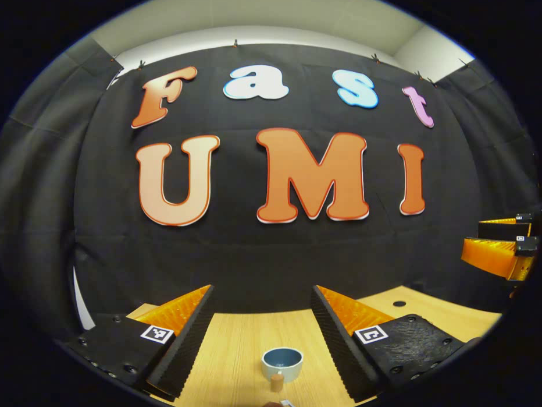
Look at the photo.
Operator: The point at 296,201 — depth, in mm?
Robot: 518 millimeters.
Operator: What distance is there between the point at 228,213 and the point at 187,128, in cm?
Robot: 33.5 centimeters.
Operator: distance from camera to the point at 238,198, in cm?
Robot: 50.9 centimeters.
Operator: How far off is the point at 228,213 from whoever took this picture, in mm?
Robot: 509 millimeters.
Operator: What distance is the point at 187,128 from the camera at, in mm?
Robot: 499 millimeters.
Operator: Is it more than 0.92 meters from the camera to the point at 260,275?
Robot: Nope.
